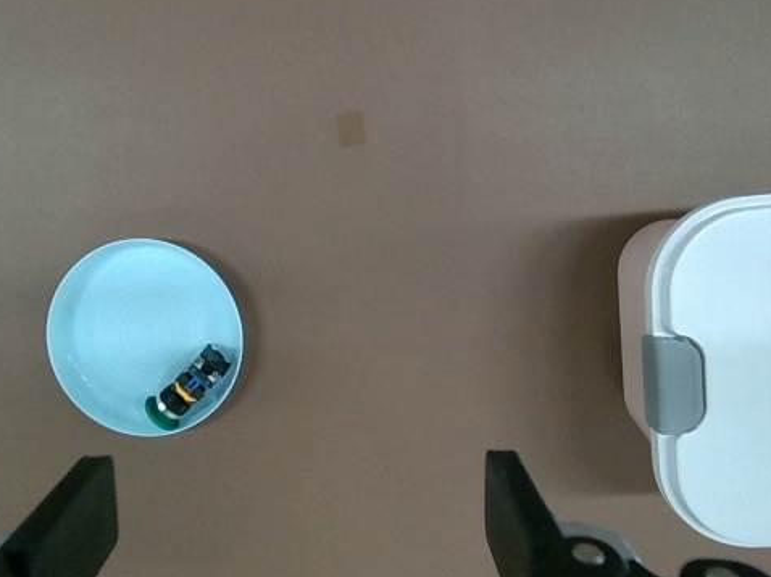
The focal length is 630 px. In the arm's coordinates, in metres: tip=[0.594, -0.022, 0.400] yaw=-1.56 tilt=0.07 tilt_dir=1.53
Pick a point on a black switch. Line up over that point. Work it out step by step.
Black switch: pixel (191, 384)
Spot straight below the gripper: (366, 257)
Error right in the image: about -0.154 m
Error up in the image: about -0.105 m
Image right, in the arm's axes = (cos(yaw), sin(yaw)) = (cos(-1.56), sin(-1.56)) = (0.011, -1.000)
Image up, in the arm's axes = (-sin(yaw), cos(yaw)) = (1.000, 0.011)
Move = error right * image right + error up * image up = -0.154 * (0.011, -1.000) + (-0.105) * (1.000, 0.011) = (-0.107, 0.153) m
New position = tip + move = (0.594, -0.022) + (-0.107, 0.153) = (0.487, 0.131) m
Length of the move = sqrt((-0.107)^2 + 0.153^2) = 0.187 m
Lined up to begin with (within 0.02 m)? 0.187 >= 0.02, so no
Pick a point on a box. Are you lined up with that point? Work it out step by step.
Box: pixel (757, 368)
Spot straight below the gripper: (366, 257)
Error right in the image: about 0.259 m
Error up in the image: about -0.054 m
Image right, in the arm's axes = (cos(yaw), sin(yaw)) = (cos(-1.56), sin(-1.56)) = (0.011, -1.000)
Image up, in the arm's axes = (-sin(yaw), cos(yaw)) = (1.000, 0.011)
Move = error right * image right + error up * image up = 0.259 * (0.011, -1.000) + (-0.054) * (1.000, 0.011) = (-0.051, -0.260) m
New position = tip + move = (0.594, -0.022) + (-0.051, -0.260) = (0.543, -0.282) m
Length of the move = sqrt((-0.051)^2 + (-0.260)^2) = 0.265 m
Lined up (within 0.02 m)? 0.265 >= 0.02, so no
